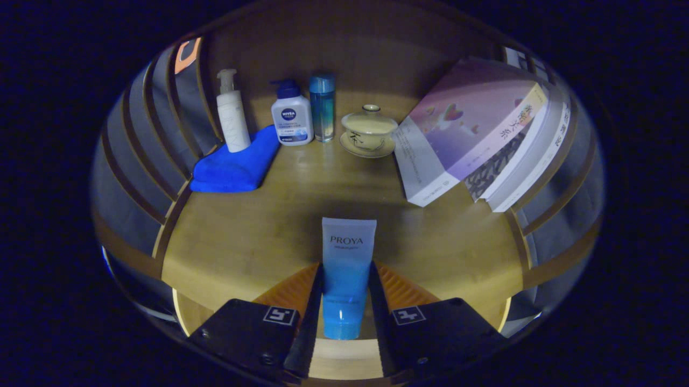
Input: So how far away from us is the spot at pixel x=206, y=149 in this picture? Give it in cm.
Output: 24.7
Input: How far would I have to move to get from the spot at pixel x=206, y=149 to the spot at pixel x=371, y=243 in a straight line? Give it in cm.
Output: 36.0
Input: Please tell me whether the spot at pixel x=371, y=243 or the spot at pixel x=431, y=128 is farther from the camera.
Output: spot at pixel x=431, y=128
